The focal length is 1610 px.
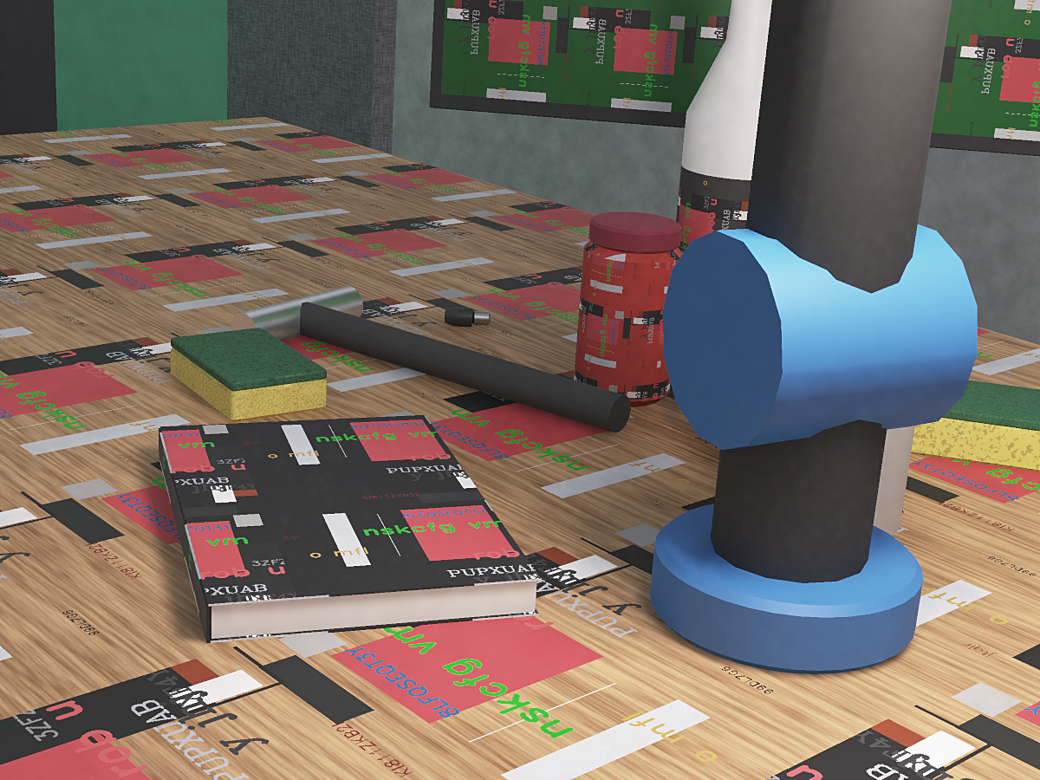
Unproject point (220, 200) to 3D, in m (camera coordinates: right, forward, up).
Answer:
(-0.297, 1.598, 0.188)

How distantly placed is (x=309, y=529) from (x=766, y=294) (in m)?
0.267

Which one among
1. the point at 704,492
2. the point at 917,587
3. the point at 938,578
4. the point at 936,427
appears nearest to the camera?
the point at 917,587

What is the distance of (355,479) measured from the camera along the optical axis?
34.63 inches

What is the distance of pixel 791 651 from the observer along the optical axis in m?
0.735

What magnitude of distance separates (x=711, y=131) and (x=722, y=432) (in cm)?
39.2

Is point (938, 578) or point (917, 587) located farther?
point (938, 578)

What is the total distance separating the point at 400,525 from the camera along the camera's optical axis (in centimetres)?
82.5

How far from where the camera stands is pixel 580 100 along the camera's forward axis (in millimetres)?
1287

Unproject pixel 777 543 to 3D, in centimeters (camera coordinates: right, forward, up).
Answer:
(12.0, 74.9, -7.1)

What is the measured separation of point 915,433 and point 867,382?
327 mm

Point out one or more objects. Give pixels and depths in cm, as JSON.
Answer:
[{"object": "book", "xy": [335, 529], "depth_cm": 81.6}, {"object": "sponge", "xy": [248, 373], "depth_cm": 101.6}]

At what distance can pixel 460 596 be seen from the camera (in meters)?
0.768

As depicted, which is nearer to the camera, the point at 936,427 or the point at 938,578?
the point at 938,578

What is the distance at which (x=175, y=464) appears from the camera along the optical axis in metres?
0.885

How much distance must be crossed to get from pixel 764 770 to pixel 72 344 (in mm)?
657

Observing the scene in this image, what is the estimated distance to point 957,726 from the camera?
2.314 feet

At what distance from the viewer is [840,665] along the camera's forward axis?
0.739 metres
